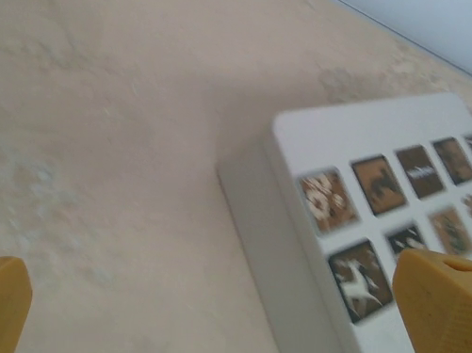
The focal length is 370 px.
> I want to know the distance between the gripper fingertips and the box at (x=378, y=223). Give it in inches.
7.3 in
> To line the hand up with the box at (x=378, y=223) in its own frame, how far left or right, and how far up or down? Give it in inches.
right: 4.4 in, then down: 3.3 in
